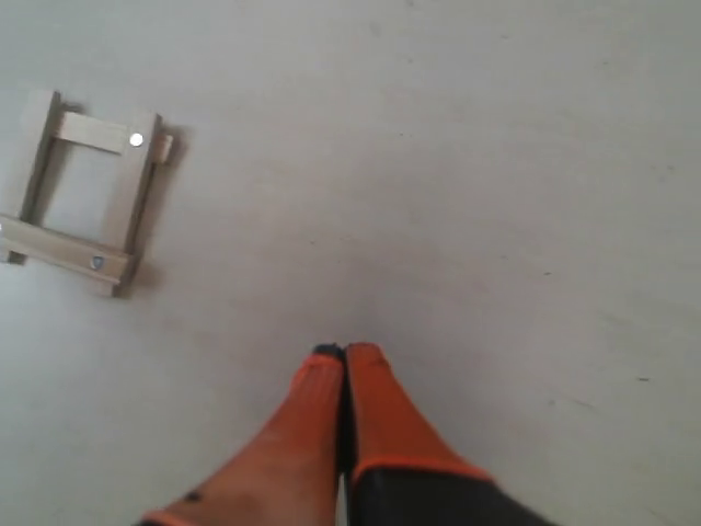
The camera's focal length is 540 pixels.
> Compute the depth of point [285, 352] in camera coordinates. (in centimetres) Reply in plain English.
I'd estimate 28.2 cm.
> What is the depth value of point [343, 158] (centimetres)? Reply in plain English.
Point [343, 158] sits about 30.1 cm away.
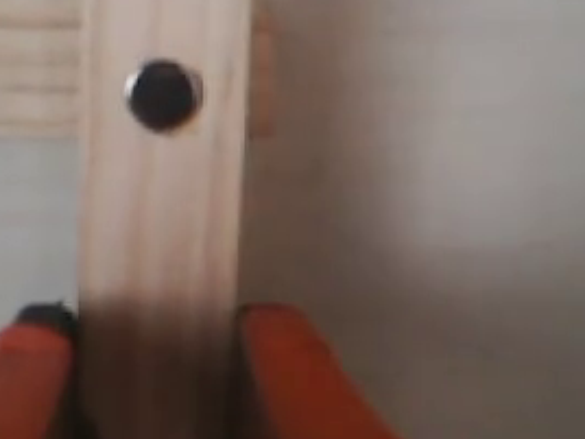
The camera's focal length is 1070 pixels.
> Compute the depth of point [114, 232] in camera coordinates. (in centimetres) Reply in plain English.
I'd estimate 10.5 cm.
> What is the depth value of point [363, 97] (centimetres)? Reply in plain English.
Point [363, 97] sits about 13.5 cm away.
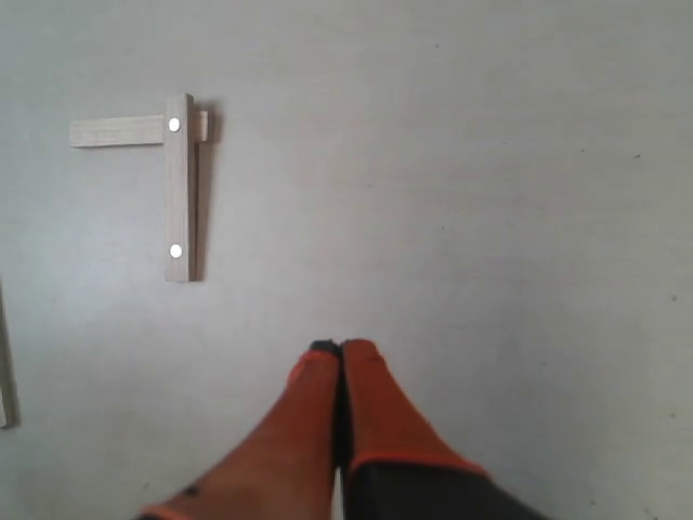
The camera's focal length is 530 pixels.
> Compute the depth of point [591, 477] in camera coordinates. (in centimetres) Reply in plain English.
I'd estimate 22.5 cm.
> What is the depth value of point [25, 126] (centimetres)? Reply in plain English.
Point [25, 126] sits about 37.9 cm away.
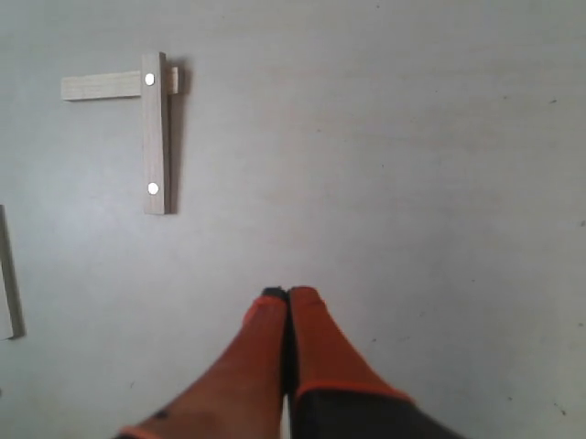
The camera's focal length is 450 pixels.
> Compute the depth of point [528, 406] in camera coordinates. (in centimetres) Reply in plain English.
I'd estimate 21.9 cm.
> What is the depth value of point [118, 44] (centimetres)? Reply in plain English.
Point [118, 44] sits about 33.4 cm away.
